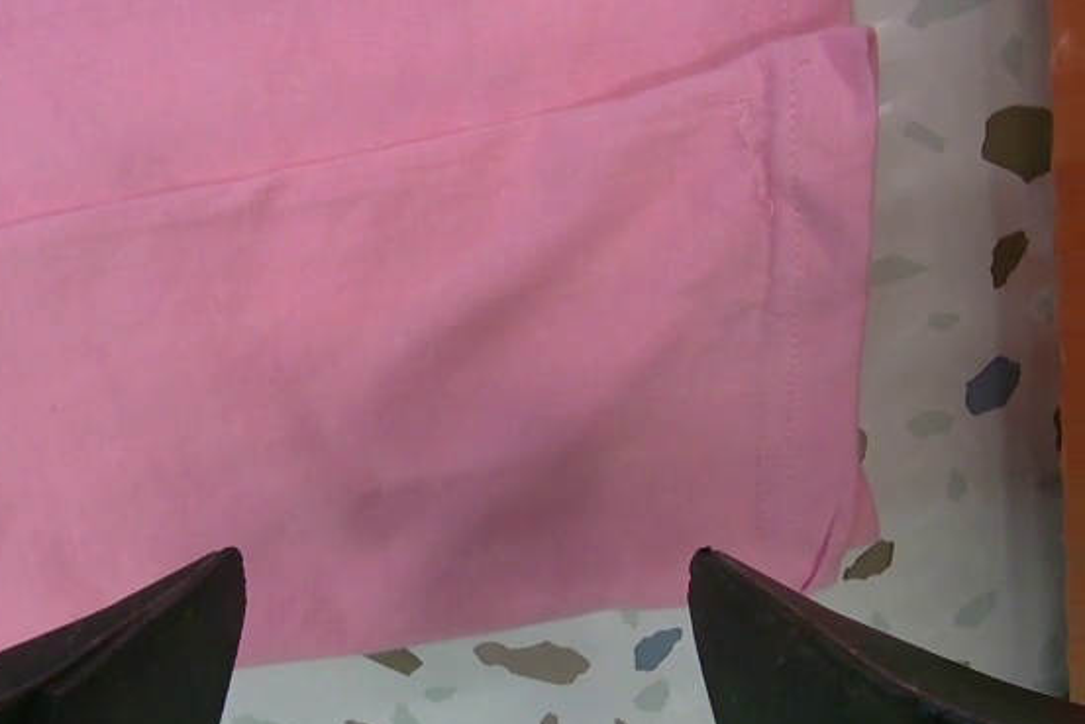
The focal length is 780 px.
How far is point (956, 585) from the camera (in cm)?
20.8
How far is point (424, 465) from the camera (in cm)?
19.5
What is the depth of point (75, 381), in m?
0.187
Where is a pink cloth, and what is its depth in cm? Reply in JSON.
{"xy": [467, 377], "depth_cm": 19.0}
